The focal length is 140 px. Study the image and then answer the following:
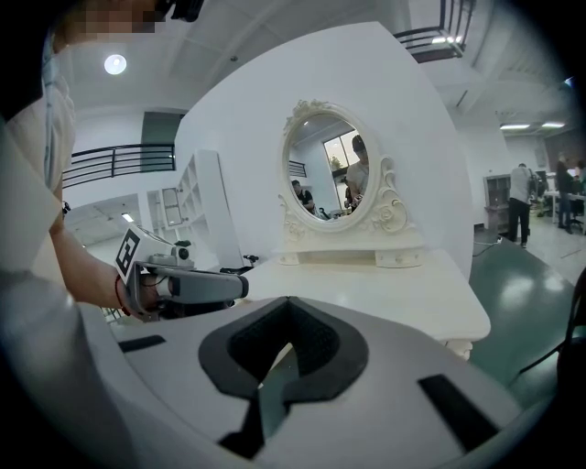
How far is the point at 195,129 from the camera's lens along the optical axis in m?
1.57

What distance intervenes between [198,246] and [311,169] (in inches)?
67.94

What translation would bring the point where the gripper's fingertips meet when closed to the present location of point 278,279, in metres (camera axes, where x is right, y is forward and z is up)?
(-0.055, 0.521, -0.174)

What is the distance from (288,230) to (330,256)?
304 millimetres

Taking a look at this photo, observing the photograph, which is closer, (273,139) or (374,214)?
(374,214)

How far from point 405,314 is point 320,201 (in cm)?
61.7

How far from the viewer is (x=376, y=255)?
478mm

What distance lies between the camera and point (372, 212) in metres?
0.55

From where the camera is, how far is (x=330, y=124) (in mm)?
569

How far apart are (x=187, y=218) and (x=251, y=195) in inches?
57.16

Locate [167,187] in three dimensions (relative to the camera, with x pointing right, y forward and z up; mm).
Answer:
(-1826, 1568, 647)

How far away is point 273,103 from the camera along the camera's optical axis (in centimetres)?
72.4

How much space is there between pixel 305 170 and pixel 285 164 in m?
0.13

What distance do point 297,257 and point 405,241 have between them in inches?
19.97

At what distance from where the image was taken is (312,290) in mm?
471

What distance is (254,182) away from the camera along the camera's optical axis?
1002 mm

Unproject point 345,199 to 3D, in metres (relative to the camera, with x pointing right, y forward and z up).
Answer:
(0.261, 0.639, 0.157)

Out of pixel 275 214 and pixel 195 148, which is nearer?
pixel 275 214

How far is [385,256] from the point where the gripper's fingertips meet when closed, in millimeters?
494

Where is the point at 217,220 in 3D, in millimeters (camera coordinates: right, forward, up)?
(-720, 1243, 108)

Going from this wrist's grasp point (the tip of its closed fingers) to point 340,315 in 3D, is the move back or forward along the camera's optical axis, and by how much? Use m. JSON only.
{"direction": "back", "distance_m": 0.031}

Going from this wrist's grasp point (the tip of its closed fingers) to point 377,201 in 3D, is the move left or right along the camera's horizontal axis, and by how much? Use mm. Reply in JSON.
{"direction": "right", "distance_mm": 367}

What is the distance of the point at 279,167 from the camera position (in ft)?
2.56

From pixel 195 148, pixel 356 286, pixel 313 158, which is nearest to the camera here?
pixel 356 286

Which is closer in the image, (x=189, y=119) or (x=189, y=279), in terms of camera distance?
(x=189, y=279)

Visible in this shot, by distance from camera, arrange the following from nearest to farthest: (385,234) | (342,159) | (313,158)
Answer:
(385,234)
(342,159)
(313,158)

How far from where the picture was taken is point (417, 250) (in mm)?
374
